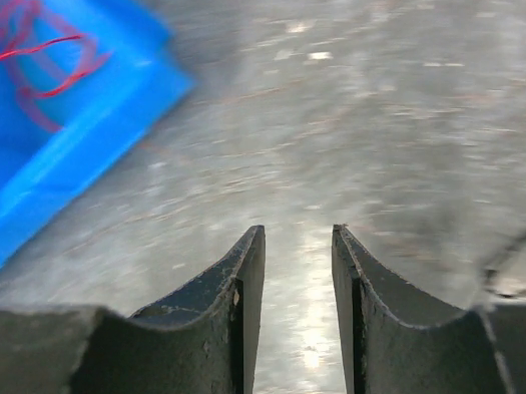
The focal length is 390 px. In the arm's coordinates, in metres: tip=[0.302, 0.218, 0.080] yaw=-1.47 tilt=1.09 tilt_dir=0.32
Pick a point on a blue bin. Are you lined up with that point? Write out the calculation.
Blue bin: pixel (38, 168)
Where the gripper would land, going straight down: (344, 242)
Gap right in the picture ≈ -0.166 m
Gap up in the picture ≈ 0.043 m
Picture right, in the arm's axes = (cos(yaw), sin(yaw)) = (cos(-1.47), sin(-1.47)) = (0.101, -0.995)
Picture up, in the arm's axes = (-sin(yaw), cos(yaw)) = (0.995, 0.101)
Move = gap right * picture right + gap up * picture up = -0.166 * (0.101, -0.995) + 0.043 * (0.995, 0.101) = (0.026, 0.170) m
Goal = tip + move = (0.302, 0.218) + (0.026, 0.170) = (0.328, 0.388) m
Distance to move = sqrt(0.026^2 + 0.170^2) = 0.172 m
Lined up (within 0.02 m)? 0.172 >= 0.02, so no
